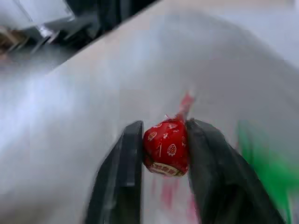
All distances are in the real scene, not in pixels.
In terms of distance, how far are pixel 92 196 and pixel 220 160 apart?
0.04 metres

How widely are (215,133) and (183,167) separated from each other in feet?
0.07

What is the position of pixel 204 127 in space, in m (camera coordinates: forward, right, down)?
(0.082, 0.026, 0.007)

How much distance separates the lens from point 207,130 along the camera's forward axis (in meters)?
0.08

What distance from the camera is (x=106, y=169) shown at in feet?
0.22

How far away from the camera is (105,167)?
0.07 m

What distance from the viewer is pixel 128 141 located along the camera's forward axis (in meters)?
0.07

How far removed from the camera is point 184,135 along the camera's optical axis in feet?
0.28

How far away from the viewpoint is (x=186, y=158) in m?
0.08

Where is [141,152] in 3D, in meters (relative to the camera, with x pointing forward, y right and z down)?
(0.083, -0.002, 0.018)

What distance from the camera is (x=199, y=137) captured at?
7.6 centimetres

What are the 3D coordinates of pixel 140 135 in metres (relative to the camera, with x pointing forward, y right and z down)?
(0.087, -0.003, 0.011)

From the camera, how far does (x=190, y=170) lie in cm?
8.5

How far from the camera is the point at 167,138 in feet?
0.27
